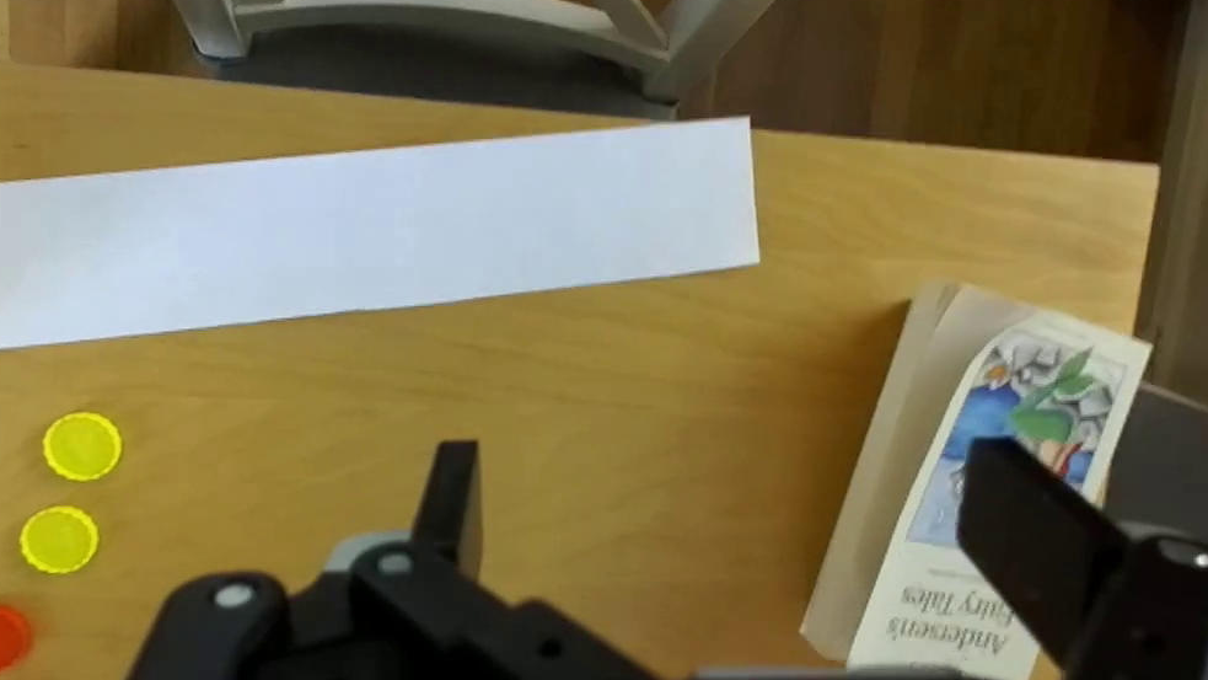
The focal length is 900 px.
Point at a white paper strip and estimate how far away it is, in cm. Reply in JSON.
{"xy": [320, 226], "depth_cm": 42.5}
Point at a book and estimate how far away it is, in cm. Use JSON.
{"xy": [925, 557], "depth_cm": 45.0}
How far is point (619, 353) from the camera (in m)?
0.462
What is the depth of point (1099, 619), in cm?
9.6
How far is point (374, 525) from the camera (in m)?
0.455
